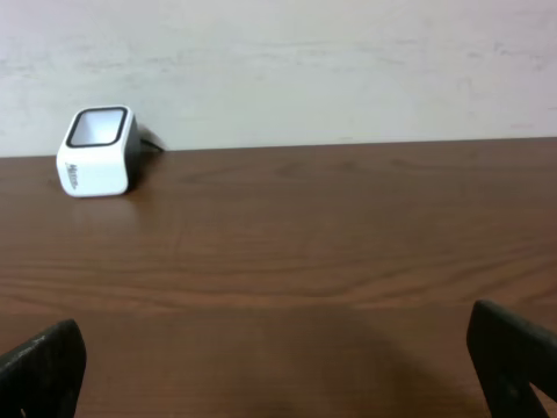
| forward reach from fingertips to the white barcode scanner | 0.378 metres |
| lateral correction for the white barcode scanner | left |
